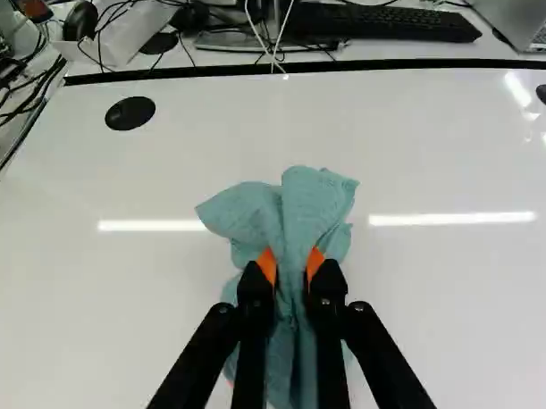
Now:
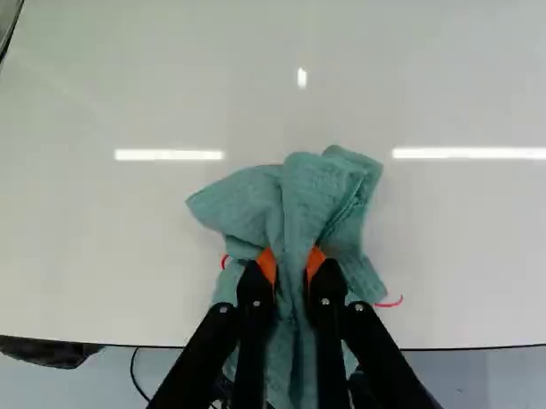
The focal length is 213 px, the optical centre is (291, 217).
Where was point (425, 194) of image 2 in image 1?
hidden
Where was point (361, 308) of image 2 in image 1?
on the gripper
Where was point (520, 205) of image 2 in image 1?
[437, 331]
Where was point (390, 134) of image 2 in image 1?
hidden
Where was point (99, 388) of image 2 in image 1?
out of view
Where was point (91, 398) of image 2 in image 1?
out of view
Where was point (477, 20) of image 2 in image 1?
[388, 170]
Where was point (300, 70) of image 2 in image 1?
hidden
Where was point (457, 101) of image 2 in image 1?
[376, 237]
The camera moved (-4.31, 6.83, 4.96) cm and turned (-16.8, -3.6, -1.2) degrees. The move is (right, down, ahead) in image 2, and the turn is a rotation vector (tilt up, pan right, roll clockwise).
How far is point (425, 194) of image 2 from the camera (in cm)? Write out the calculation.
Same point in image 1: hidden, so can't triangulate
Estimated depth ≈ 19.9 cm
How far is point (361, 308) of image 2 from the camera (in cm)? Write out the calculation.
Same point in image 1: it moves with the camera, so can't triangulate
Estimated depth ≈ 12.1 cm
